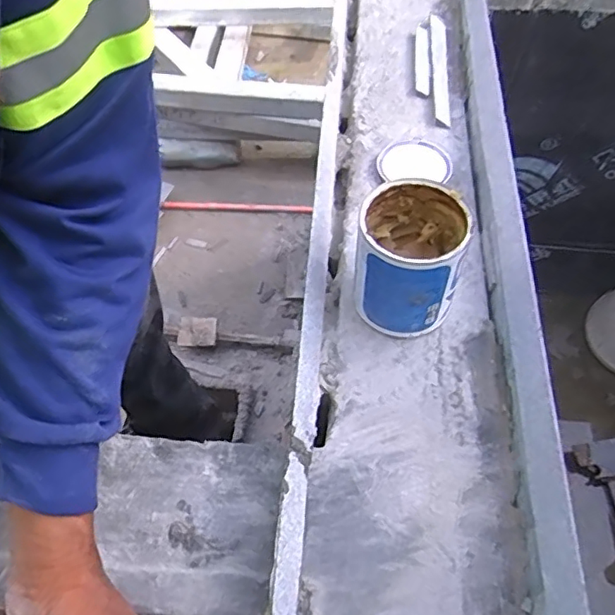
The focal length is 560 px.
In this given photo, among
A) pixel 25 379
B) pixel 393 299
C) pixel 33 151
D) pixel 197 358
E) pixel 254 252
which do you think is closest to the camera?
pixel 33 151

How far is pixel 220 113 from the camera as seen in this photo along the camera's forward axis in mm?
2069

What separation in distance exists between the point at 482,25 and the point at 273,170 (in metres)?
1.495

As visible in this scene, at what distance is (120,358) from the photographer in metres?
0.386

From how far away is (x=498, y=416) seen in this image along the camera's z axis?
20.82 inches

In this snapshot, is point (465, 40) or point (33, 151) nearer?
point (33, 151)

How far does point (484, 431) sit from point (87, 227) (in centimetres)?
38.8

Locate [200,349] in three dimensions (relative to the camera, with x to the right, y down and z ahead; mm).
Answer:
(-277, 108, 1447)

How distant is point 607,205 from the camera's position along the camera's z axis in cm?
172.3

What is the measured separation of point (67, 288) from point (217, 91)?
76.38 inches

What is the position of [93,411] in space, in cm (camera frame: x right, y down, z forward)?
(-13.5, 6.6, 35.3)

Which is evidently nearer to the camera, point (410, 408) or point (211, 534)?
point (211, 534)

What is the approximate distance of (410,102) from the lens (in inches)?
30.29

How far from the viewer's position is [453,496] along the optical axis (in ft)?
1.607

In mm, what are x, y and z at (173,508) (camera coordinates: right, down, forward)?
(-116, 173, 487)

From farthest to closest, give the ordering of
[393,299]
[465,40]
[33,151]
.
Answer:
[465,40]
[393,299]
[33,151]

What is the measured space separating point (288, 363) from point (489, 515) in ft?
3.211

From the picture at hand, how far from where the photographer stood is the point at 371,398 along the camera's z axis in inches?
21.27

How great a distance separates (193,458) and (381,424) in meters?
0.175

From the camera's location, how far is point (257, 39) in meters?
2.653

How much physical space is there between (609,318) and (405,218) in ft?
4.744

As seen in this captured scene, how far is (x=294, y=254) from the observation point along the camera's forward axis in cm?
200.3
